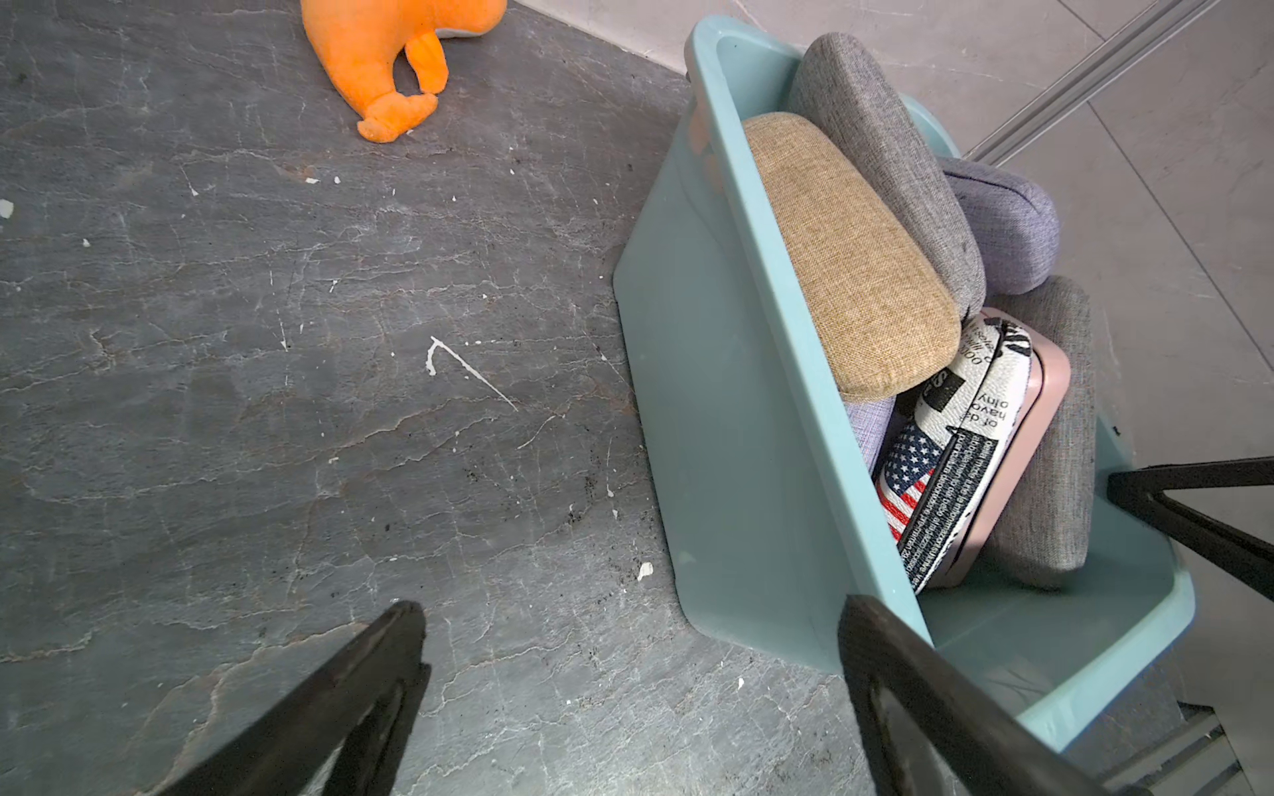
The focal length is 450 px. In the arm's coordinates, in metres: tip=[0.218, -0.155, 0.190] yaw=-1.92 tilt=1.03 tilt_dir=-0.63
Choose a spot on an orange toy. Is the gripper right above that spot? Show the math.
Orange toy: pixel (360, 34)
Where the gripper would land: (494, 637)
Error right in the image: about -0.148 m
Error up in the image: about 0.339 m
Image right, in the arm's axes = (cos(yaw), sin(yaw)) = (cos(-1.92), sin(-1.92)) = (-0.342, -0.940)
Image up, in the arm's axes = (-sin(yaw), cos(yaw)) = (0.940, -0.342)
Move = error right * image right + error up * image up = -0.148 * (-0.342, -0.940) + 0.339 * (0.940, -0.342) = (0.369, 0.023) m
Target = tip + move = (0.218, -0.155) + (0.369, 0.023) = (0.587, -0.132) m
Distance to move = sqrt(0.369^2 + 0.023^2) = 0.370 m
Lined up (within 0.02 m)? 0.370 >= 0.02, so no
